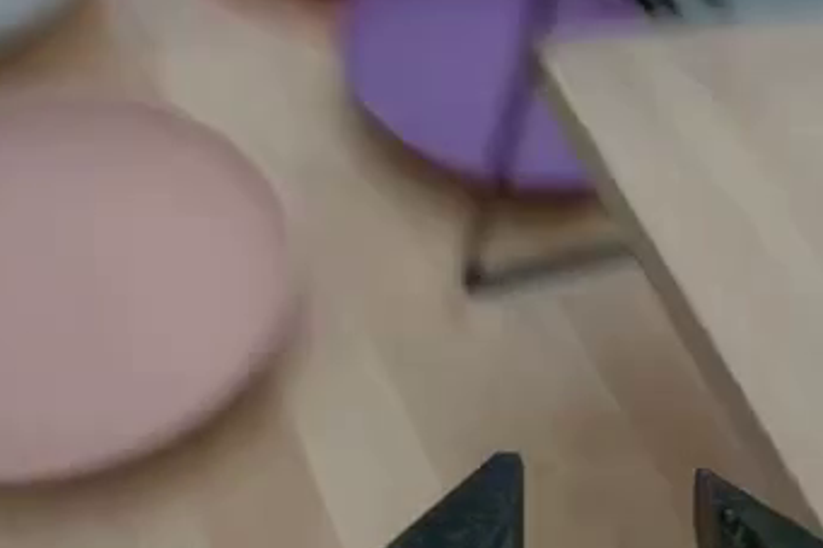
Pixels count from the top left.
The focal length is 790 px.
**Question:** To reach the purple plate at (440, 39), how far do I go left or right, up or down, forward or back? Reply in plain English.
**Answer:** Relative to the gripper's fingertips, the purple plate is positioned 5.9 cm to the left, 6.4 cm up and 39.6 cm forward.

